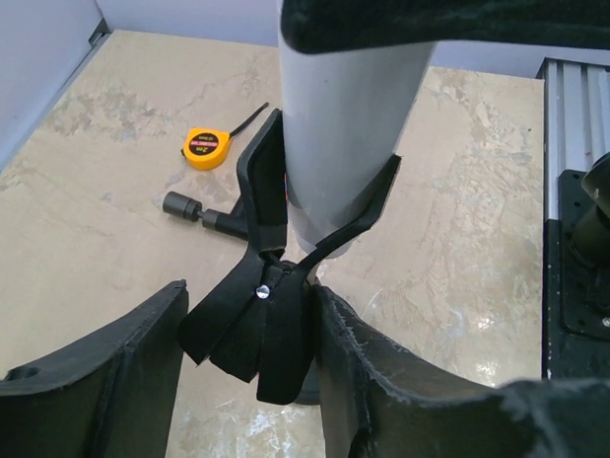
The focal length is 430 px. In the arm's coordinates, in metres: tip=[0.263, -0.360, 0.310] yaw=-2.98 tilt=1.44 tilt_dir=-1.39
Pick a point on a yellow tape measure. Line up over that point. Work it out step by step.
Yellow tape measure: pixel (206, 141)
Spot straight below the gripper: (249, 294)
Error right in the picture ≈ -0.117 m
Error up in the picture ≈ 0.344 m
Picture right, in the arm's axes = (cos(yaw), sin(yaw)) = (cos(-2.98), sin(-2.98)) = (-0.987, -0.161)
Picture up, in the arm's axes = (-sin(yaw), cos(yaw)) = (0.161, -0.987)
Move = error right * picture right + error up * picture up = -0.117 * (-0.987, -0.161) + 0.344 * (0.161, -0.987) = (0.171, -0.321) m
Target = tip + move = (0.263, -0.360) + (0.171, -0.321) = (0.434, -0.681) m
Distance to move = sqrt(0.171^2 + (-0.321)^2) = 0.364 m
Lined up before moving (within 0.02 m)? 0.364 >= 0.02, so no
